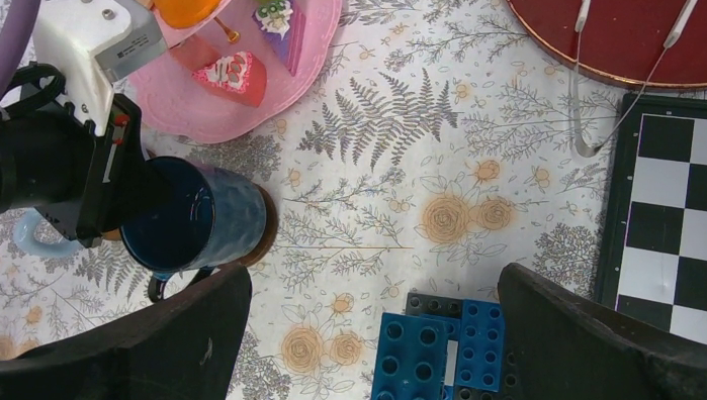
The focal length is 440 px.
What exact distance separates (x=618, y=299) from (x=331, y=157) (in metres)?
0.271

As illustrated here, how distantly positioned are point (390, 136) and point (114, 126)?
230 mm

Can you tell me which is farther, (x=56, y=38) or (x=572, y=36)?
(x=572, y=36)

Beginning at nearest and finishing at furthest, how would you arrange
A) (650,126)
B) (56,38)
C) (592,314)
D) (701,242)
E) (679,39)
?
(592,314)
(56,38)
(701,242)
(650,126)
(679,39)

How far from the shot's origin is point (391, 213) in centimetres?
39.4

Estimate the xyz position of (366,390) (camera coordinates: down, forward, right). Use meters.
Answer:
(0.160, 0.360, 0.011)

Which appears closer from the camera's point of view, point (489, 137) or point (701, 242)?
point (701, 242)

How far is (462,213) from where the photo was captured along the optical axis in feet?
1.227

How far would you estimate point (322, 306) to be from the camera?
391mm

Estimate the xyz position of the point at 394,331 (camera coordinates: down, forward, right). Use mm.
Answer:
(63, 206, 20)

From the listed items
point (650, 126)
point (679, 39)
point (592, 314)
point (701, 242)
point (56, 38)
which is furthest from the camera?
point (679, 39)

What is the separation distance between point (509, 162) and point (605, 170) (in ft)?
0.251

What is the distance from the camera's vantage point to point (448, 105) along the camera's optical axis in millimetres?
404

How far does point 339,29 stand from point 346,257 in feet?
0.781

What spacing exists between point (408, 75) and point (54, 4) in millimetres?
279

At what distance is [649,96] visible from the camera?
1.089 feet

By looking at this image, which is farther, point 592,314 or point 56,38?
point 56,38

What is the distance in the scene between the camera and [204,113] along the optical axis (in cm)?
47.9

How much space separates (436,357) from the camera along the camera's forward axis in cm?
19.7

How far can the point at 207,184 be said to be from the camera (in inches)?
12.98

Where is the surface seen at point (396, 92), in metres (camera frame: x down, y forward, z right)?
(-0.103, 0.423, 0.042)

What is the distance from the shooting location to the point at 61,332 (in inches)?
18.57

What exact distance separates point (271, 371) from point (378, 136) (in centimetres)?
23.6
